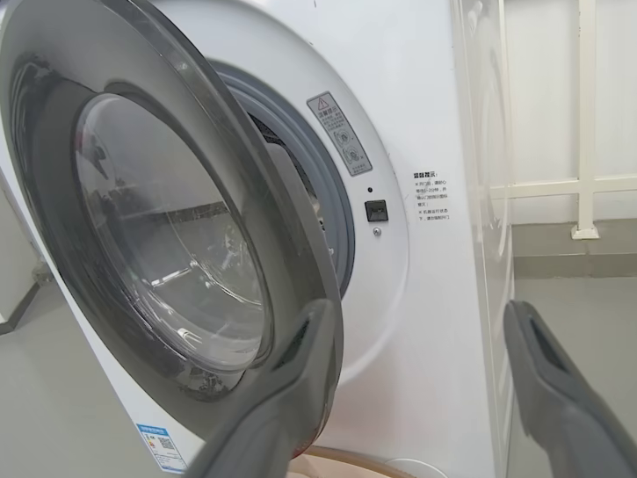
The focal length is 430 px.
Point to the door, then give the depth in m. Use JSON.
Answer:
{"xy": [54, 216], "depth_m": 0.555}

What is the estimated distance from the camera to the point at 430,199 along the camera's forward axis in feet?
1.238

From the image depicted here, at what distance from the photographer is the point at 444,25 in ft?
1.072

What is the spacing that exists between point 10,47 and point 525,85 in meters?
1.128

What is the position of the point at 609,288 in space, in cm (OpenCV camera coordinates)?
(74.3, 12.3, 99.2)

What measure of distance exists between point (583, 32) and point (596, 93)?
0.183 meters

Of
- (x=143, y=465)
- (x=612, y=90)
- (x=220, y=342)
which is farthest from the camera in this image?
(x=612, y=90)

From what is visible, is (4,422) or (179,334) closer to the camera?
(179,334)

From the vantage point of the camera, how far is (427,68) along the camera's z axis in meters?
0.342

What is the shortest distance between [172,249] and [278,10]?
1.039ft

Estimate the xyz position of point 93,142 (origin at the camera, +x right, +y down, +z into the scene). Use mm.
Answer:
(-232, -99, 514)

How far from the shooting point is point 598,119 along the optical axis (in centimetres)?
109.2

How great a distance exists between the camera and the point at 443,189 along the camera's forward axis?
369 mm

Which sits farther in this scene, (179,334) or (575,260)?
(575,260)

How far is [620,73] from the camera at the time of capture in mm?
1038

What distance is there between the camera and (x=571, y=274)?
1.088 m

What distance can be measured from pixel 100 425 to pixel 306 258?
936 mm

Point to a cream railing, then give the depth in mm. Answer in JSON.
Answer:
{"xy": [586, 104], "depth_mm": 1024}

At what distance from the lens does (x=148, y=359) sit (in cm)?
59.5
